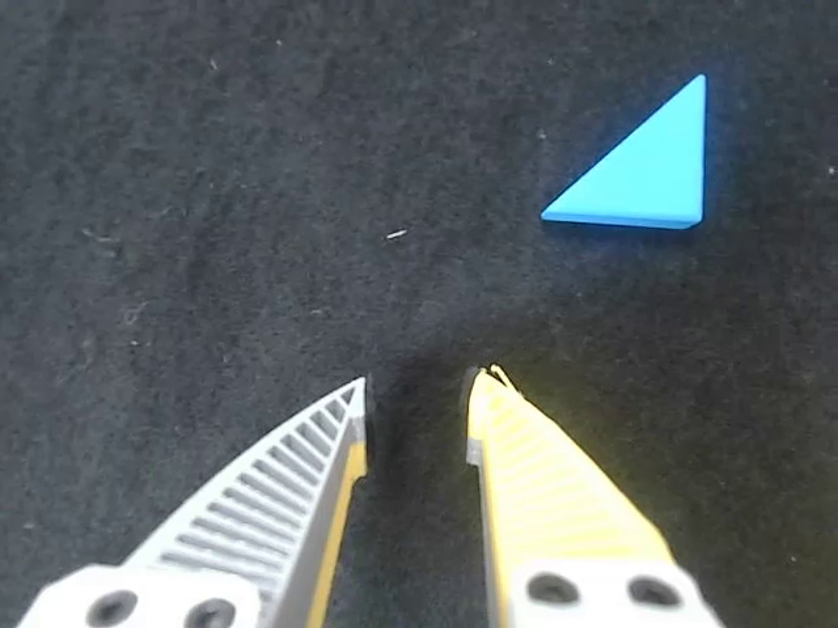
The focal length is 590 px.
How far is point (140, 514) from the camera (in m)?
0.13
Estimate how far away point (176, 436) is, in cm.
13.4
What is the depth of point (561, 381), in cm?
13.7
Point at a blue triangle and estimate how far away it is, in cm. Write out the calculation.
Position in the image: (648, 170)
Edges: (619, 143), (691, 226)
Span in the image = √((691 - 619)² + (226 - 143)²) = 110 px
Actual span ≈ 2.4 cm
Depth = focal length · actual span / span in the image = 590 · 2.4 / 110 = 12.9 cm
